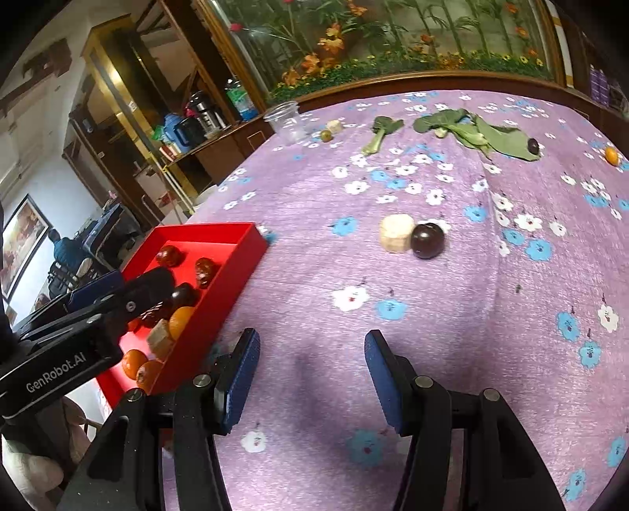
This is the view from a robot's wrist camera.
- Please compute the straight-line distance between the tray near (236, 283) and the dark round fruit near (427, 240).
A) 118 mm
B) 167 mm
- B)
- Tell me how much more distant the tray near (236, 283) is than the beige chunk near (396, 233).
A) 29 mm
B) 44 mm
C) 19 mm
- B)
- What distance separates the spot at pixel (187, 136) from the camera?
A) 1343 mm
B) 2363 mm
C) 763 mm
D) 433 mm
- A)
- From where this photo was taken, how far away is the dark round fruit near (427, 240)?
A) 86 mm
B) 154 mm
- B)
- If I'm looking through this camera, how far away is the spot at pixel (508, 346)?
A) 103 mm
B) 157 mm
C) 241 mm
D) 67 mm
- A)
